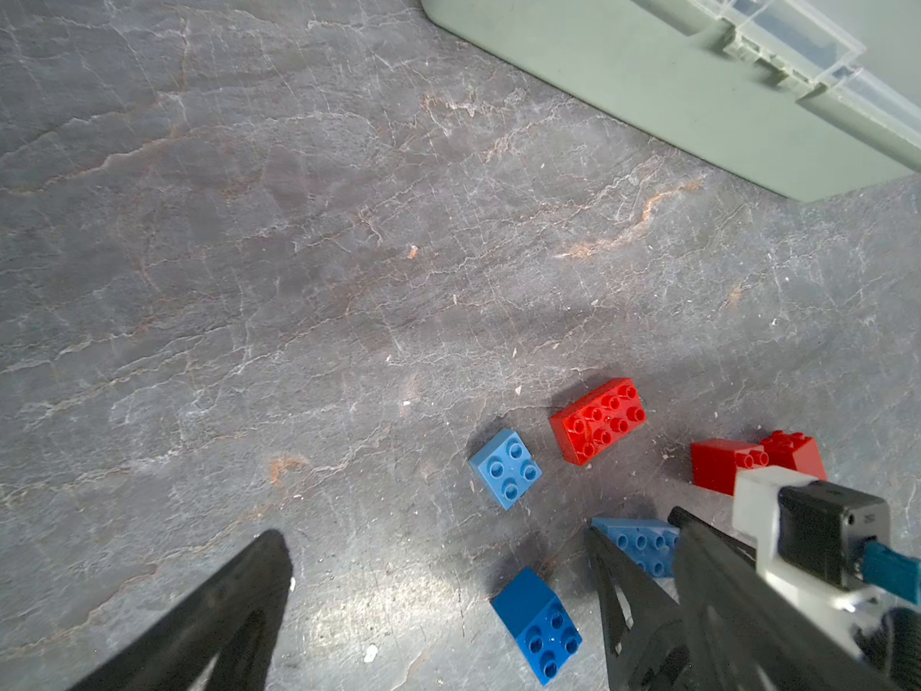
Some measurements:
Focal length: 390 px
> from the fingertips, is the light-blue lego brick seen at (645, 539) under 300 millimeters away
Answer in JSON.
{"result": true}
> What's the forward offset of the blue brick seen at (529, 609) from the fingertips along the tool axis (mm)? Answer in JSON.
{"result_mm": 72}
> To point directly at the blue brick seen at (529, 609), which way does the arm need to shift in the wrist camera view, upward or downward? Answer in JSON.
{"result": "down"}
> How far must the arm move sideways so the gripper is aligned with the blue brick seen at (529, 609) (mm)? Answer in JSON. Positive means right.
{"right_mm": 31}
